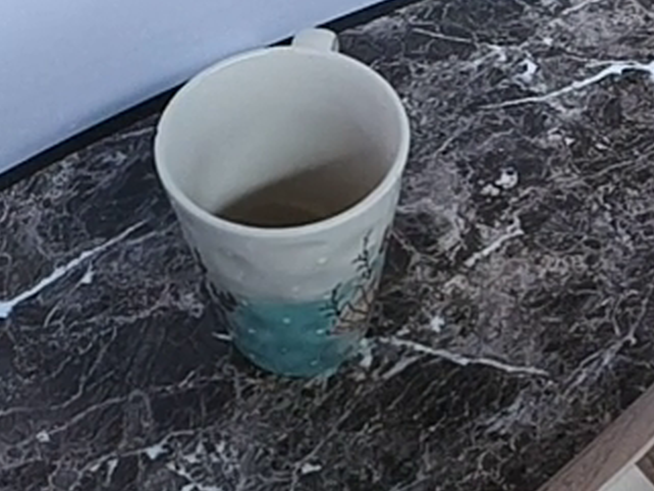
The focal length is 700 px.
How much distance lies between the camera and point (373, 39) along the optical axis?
19.17 inches

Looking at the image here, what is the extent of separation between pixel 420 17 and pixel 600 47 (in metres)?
0.136

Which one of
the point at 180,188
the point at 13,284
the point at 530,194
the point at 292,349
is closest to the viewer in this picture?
the point at 180,188

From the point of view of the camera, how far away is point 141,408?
0.335 m

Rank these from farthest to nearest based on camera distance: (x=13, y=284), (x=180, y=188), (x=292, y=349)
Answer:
(x=13, y=284), (x=292, y=349), (x=180, y=188)

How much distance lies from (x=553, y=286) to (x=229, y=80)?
208 millimetres

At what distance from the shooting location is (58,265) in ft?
1.263

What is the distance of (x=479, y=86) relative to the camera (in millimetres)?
458

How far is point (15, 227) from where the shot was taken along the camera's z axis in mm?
402

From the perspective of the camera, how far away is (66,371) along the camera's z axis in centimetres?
34.8

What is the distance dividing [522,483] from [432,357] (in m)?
0.078

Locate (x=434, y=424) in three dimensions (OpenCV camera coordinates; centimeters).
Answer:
(5.2, 8.6, 32.8)

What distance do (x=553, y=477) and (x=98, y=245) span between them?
0.275 metres

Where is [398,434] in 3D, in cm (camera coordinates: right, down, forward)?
(3.4, 9.0, 32.6)

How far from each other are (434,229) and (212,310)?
13.2 centimetres

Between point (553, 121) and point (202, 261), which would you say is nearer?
point (202, 261)

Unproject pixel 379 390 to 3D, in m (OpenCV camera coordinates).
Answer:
(0.026, 0.071, 0.339)

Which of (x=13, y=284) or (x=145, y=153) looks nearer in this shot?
(x=13, y=284)

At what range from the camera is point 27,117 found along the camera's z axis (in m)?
0.433

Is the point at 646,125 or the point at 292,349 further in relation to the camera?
the point at 646,125

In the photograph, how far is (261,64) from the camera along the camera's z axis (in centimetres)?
27.7

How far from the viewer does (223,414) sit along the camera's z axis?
1.094 feet

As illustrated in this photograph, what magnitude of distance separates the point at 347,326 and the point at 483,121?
0.651ft
